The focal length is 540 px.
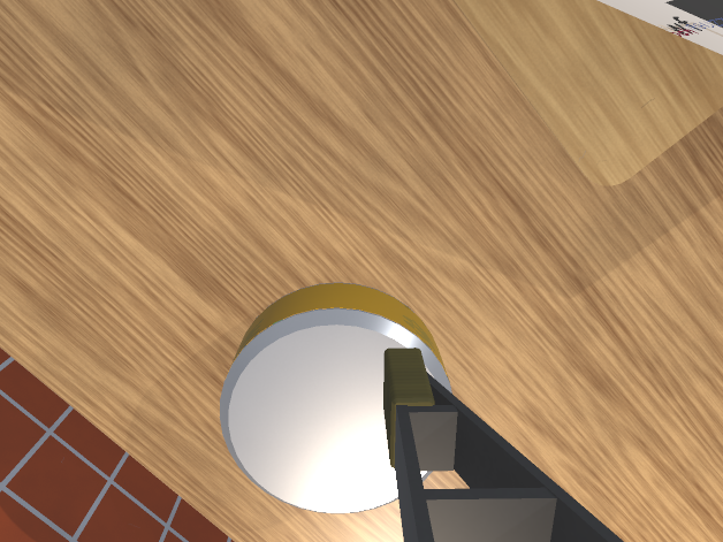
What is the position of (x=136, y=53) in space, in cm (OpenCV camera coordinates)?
(-7.8, -7.6, 18.6)

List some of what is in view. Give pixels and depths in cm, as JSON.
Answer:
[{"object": "can", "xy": [320, 396], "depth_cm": 19.0}]

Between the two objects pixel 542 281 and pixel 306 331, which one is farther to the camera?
pixel 542 281

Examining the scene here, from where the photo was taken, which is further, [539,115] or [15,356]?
[15,356]

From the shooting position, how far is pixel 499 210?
0.677 feet

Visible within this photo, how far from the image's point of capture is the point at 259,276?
0.21m

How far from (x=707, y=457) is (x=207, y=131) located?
0.25 metres

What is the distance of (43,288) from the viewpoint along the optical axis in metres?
0.21

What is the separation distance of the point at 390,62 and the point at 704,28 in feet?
0.32

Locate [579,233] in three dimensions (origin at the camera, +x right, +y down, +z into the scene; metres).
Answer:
(0.084, -0.015, 0.210)

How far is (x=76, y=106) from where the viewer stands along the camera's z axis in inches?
7.54

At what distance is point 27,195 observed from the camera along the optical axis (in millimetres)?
201

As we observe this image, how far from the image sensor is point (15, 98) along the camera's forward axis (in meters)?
0.19

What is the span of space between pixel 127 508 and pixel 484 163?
0.38 meters

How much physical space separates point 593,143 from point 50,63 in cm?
19.5

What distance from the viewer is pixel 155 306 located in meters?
0.22

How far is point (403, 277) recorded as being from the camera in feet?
0.70
